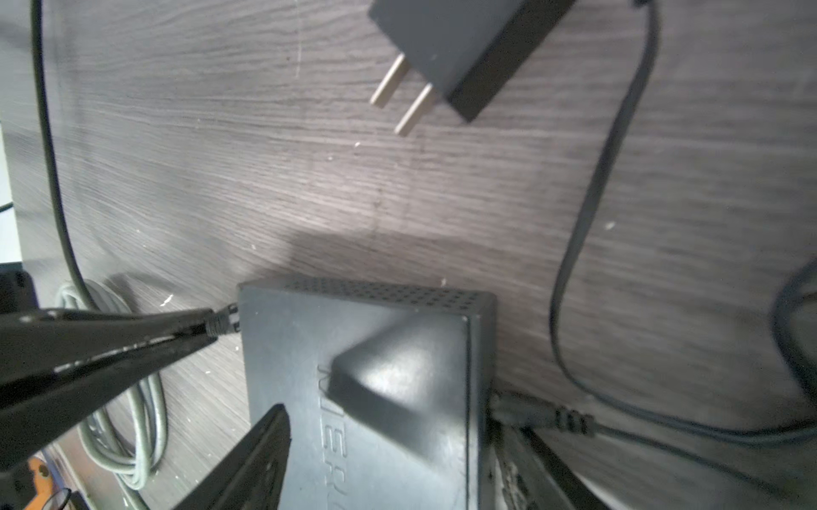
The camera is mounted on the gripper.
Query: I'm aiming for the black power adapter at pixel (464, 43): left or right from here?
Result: right
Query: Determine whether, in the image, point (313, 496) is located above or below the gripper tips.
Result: below
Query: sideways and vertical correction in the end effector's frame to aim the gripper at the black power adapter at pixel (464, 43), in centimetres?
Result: 2 to the right, 10 up
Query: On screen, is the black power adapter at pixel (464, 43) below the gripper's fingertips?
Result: no
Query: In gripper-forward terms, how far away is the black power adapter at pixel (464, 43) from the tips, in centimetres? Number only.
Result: 2
